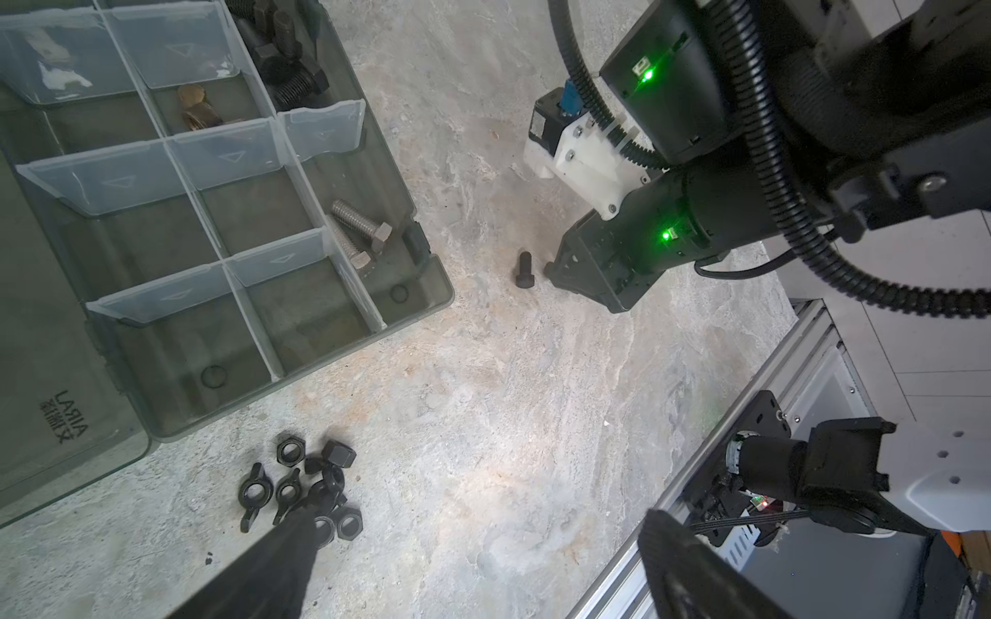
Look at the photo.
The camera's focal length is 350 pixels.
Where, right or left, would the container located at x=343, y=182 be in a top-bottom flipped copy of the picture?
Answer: left
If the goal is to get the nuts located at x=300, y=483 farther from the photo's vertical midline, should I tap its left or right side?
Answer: right
